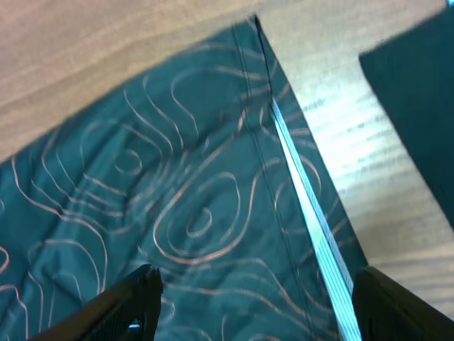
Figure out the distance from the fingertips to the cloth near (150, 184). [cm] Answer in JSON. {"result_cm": 19.2}
